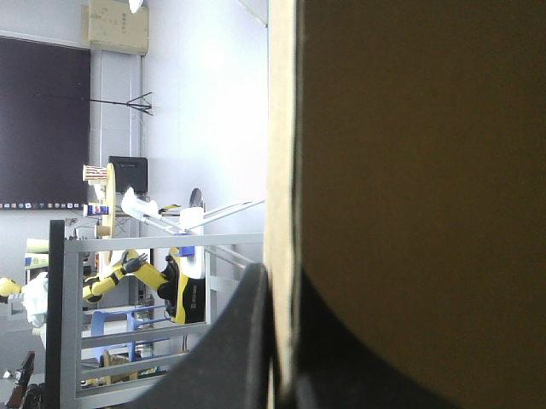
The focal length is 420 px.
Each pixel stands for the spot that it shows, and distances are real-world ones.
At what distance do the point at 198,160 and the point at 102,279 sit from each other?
1.154 metres

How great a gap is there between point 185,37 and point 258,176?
201.7cm

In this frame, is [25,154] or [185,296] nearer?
[185,296]

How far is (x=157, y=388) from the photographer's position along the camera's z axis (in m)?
0.064

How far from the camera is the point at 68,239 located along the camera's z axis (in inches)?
59.73

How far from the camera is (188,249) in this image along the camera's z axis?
7.353 feet

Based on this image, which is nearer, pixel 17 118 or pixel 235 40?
pixel 235 40

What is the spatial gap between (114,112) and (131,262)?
2.575 m

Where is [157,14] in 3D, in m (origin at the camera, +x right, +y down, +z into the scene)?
(-1.251, -1.895, 4.750)

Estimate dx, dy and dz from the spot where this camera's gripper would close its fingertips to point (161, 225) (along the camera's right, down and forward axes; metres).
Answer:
(-0.553, 0.185, 2.044)

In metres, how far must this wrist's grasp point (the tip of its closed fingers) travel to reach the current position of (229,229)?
2.658

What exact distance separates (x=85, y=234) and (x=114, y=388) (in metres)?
2.026

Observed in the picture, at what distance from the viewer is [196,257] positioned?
2.188 meters

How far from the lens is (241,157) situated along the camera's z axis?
2.744 metres

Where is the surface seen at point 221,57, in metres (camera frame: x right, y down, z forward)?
(-0.352, -0.925, 3.106)

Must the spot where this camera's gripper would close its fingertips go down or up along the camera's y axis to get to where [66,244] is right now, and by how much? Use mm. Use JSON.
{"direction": "down", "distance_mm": 185}

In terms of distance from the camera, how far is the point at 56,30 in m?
4.903

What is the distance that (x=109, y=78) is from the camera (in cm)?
510.6

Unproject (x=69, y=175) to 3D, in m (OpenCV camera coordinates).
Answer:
(-2.297, -0.093, 4.888)

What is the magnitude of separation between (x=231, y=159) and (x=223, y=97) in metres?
0.500

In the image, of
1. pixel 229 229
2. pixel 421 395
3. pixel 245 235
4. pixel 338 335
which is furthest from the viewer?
pixel 229 229

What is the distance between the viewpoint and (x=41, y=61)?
4.816 metres

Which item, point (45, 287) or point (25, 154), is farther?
point (25, 154)

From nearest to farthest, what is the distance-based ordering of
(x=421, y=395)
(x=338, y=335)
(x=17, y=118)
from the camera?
1. (x=421, y=395)
2. (x=338, y=335)
3. (x=17, y=118)

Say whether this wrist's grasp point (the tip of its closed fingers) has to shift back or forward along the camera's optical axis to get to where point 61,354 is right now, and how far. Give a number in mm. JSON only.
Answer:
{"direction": "forward", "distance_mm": 1336}

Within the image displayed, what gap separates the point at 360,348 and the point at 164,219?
2.166 meters

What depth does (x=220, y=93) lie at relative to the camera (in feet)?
10.178
